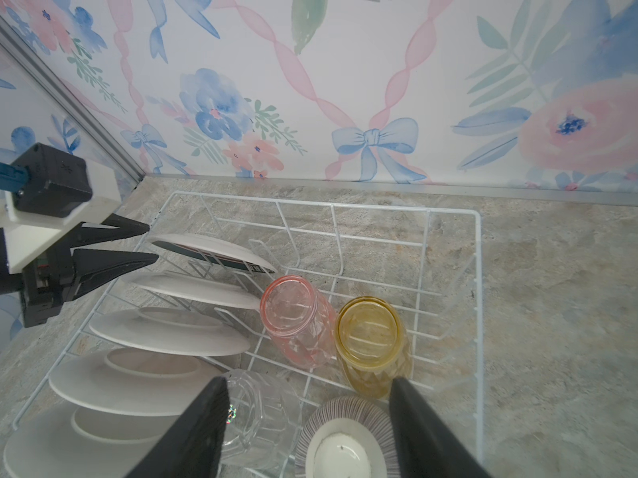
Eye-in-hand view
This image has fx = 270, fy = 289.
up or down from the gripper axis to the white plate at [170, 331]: down
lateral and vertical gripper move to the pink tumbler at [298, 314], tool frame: 0.8 cm to the left; 10.0 cm down
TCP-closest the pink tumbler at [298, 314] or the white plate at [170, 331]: pink tumbler
